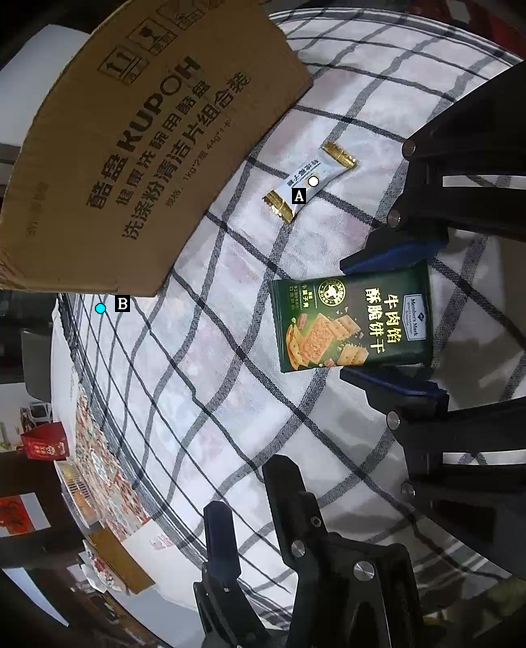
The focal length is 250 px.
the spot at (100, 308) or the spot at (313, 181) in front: the spot at (313, 181)
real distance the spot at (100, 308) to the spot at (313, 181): 12 inches
